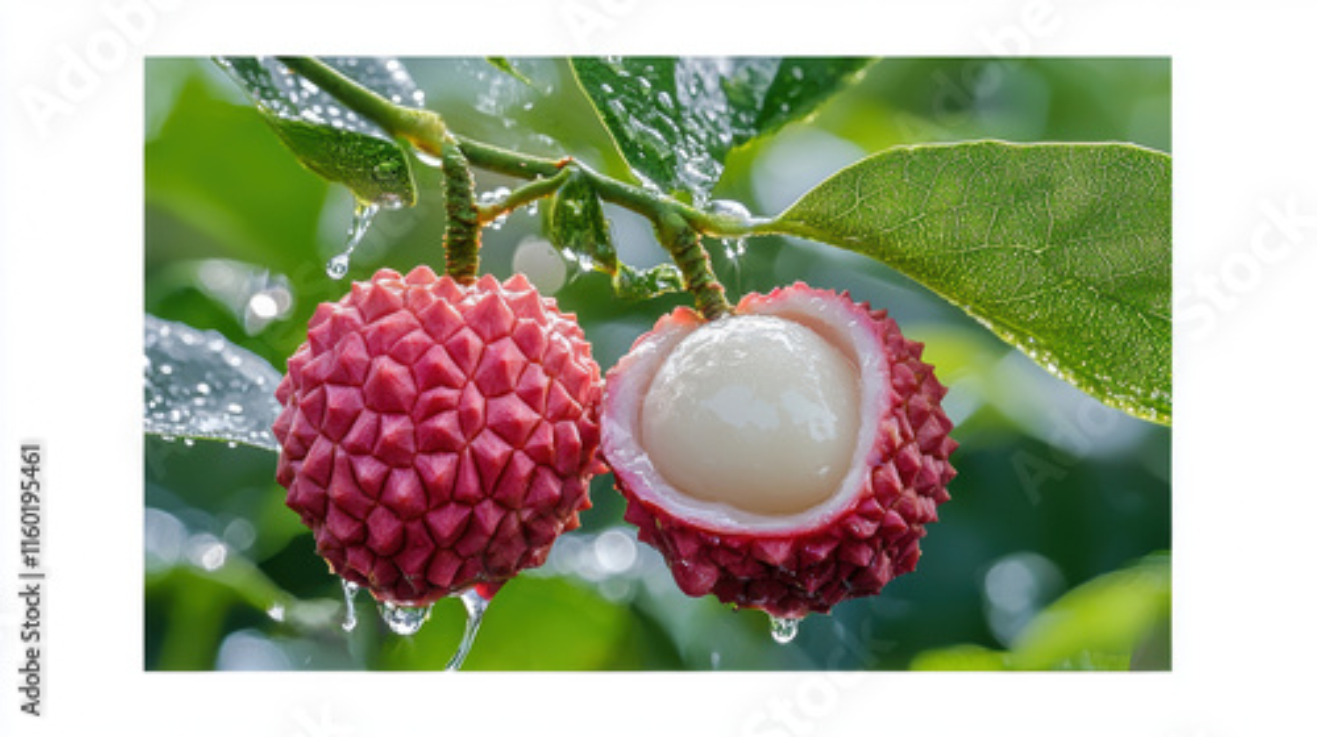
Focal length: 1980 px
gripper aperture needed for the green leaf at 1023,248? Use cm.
roughly 2.1cm
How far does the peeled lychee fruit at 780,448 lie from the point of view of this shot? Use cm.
roughly 19.5cm
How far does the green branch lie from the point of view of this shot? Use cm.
roughly 20.7cm
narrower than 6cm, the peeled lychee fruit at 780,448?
yes
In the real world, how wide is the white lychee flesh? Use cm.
roughly 2.1cm
